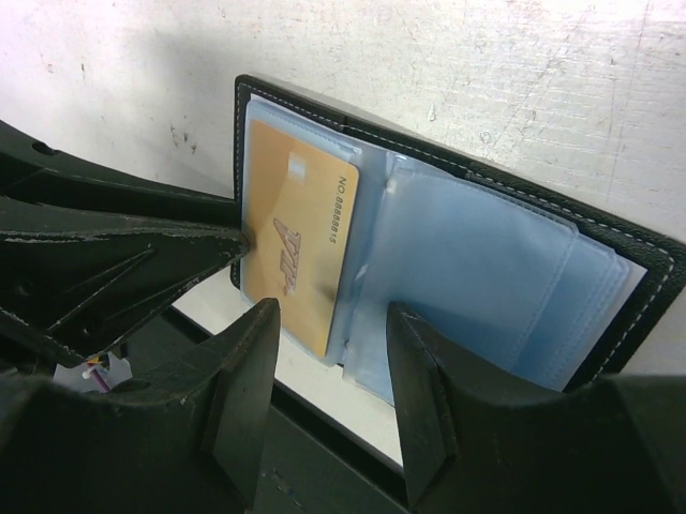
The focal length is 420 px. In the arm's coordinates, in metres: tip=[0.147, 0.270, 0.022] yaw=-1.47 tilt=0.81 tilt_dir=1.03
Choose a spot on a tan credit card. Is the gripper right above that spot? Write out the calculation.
Tan credit card: pixel (301, 187)
Spot straight below the gripper: (352, 296)
Error right in the image ≈ -0.022 m
Error up in the image ≈ 0.038 m
Image right, in the arm's axes = (cos(yaw), sin(yaw)) = (cos(-1.47), sin(-1.47)) = (0.101, -0.995)
Image up, in the arm's axes = (-sin(yaw), cos(yaw)) = (0.995, 0.101)
Move = error right · image right + error up · image up = -0.022 · (0.101, -0.995) + 0.038 · (0.995, 0.101) = (0.036, 0.026) m
Target = tip + move = (0.147, 0.270) + (0.036, 0.026) = (0.183, 0.296) m
Length of the move = √(0.036² + 0.026²) = 0.044 m
Lined up (within 0.02 m)? 0.044 ≥ 0.02, so no
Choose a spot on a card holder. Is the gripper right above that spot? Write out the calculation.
Card holder: pixel (575, 318)
Spot straight below the gripper: (352, 296)
Error right in the image ≈ 0.072 m
Error up in the image ≈ 0.019 m (measured parallel to the ground, though from here the point appears below the landing spot)
Image right, in the arm's axes = (cos(yaw), sin(yaw)) = (cos(-1.47), sin(-1.47)) = (0.101, -0.995)
Image up, in the arm's axes = (-sin(yaw), cos(yaw)) = (0.995, 0.101)
Move = error right · image right + error up · image up = 0.072 · (0.101, -0.995) + 0.019 · (0.995, 0.101) = (0.026, -0.070) m
Target = tip + move = (0.147, 0.270) + (0.026, -0.070) = (0.173, 0.200) m
Length of the move = √(0.026² + (-0.070)²) = 0.075 m
Lined up (within 0.02 m)? 0.075 ≥ 0.02, so no
